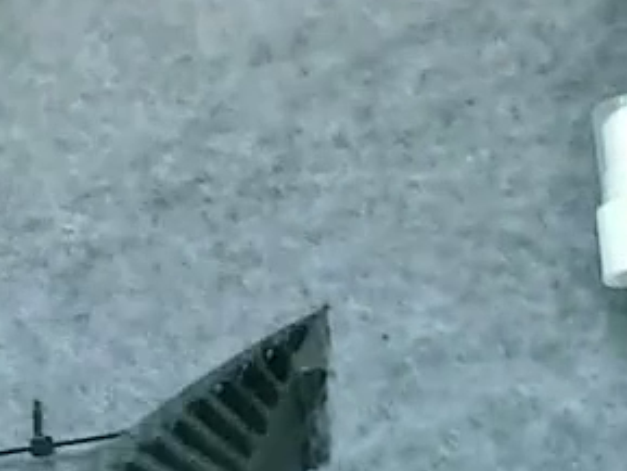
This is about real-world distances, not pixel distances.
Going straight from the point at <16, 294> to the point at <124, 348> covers 3.4 centimeters.
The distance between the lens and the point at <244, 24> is 25.8 centimeters.
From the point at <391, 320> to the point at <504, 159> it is 4.7 centimeters.
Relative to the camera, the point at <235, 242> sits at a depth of 24.7 centimeters.
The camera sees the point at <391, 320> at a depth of 23.4 centimeters.
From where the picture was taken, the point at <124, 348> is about 24.9 centimeters away.
